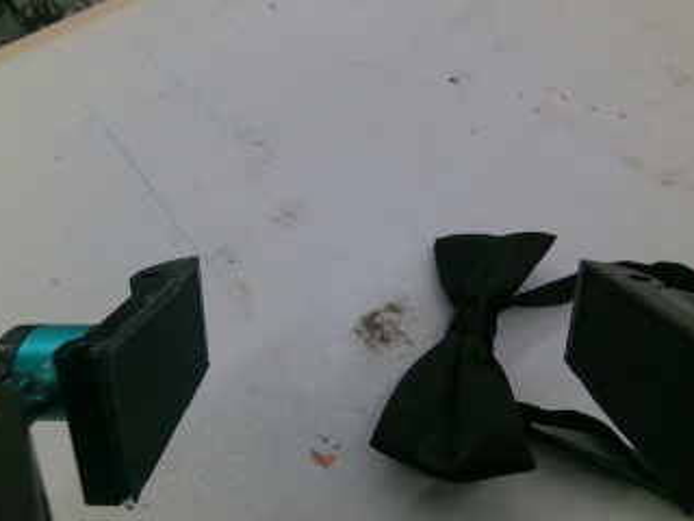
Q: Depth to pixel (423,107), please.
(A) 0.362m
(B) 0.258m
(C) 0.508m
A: B
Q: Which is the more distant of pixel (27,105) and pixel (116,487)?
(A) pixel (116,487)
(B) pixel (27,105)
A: B
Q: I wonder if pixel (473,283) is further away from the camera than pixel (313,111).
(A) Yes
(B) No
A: B
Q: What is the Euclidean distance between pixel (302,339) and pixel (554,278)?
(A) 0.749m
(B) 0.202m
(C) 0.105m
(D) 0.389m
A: C
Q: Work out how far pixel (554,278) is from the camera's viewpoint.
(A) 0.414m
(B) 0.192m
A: B
